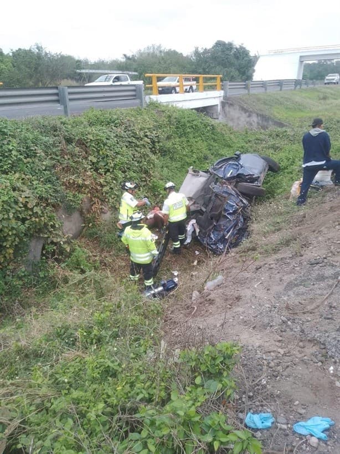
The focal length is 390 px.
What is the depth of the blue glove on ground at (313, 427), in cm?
290.8
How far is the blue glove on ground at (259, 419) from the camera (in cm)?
303.5
